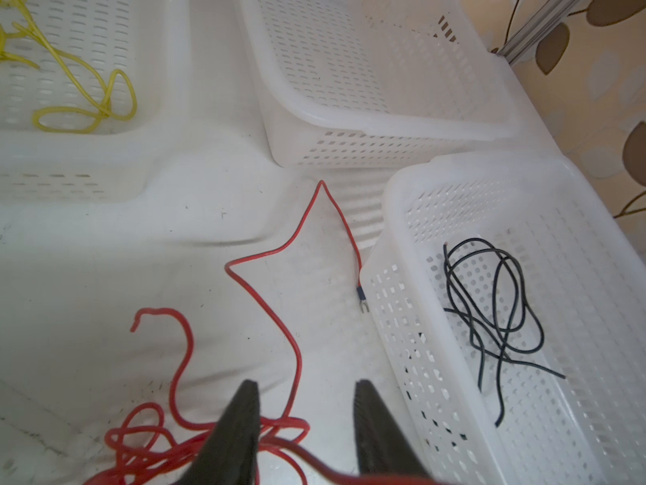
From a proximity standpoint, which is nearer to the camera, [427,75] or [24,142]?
[24,142]

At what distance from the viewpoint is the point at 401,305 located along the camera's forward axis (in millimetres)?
185

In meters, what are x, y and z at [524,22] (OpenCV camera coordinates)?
(0.427, -0.438, 0.600)

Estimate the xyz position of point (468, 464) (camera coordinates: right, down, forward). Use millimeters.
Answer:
(85, 122, 164)

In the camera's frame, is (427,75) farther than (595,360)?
Yes

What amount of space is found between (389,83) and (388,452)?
40.7cm

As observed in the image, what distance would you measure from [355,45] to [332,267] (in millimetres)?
315

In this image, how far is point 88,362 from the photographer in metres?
0.156

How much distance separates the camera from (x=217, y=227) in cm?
21.8

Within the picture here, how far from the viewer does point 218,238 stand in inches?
8.47

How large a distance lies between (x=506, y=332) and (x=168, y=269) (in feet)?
1.036

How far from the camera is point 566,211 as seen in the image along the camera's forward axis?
0.939ft

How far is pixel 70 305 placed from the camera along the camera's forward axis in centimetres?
16.1

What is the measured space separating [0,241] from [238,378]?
0.562ft

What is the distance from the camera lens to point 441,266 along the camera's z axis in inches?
11.73

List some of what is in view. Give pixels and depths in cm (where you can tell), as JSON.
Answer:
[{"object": "fork terminal", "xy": [363, 308], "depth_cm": 24.9}, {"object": "red strand", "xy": [289, 336]}]

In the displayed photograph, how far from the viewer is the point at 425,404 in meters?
0.196
